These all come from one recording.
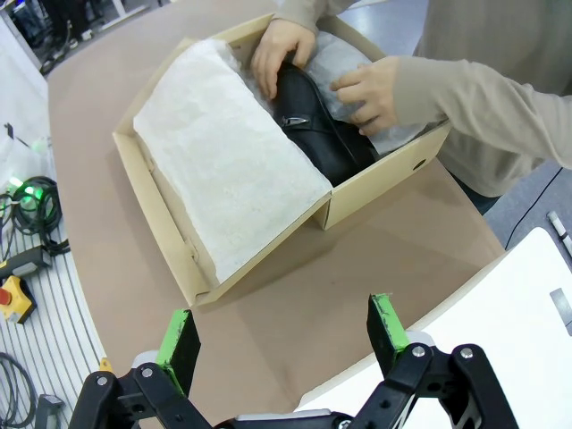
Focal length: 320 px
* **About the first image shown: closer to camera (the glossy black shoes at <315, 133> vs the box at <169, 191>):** glossy black shoes
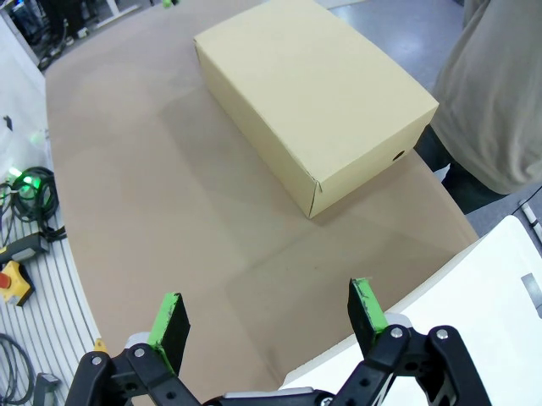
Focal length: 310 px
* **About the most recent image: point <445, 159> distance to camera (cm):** 68.7
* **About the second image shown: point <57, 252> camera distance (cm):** 59.0
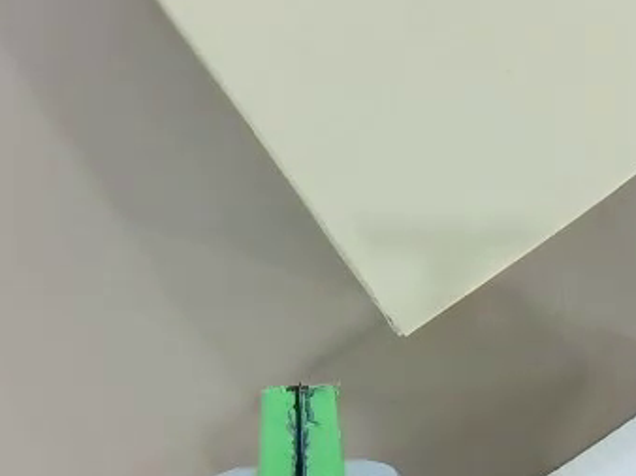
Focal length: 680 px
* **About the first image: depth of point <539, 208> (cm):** 126.7
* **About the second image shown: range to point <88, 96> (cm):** 58.1
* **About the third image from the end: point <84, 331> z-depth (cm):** 53.2
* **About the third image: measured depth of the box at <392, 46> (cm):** 29.3
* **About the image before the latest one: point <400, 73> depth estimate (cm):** 38.1
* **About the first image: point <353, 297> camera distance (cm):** 41.3
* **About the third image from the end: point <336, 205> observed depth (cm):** 38.0
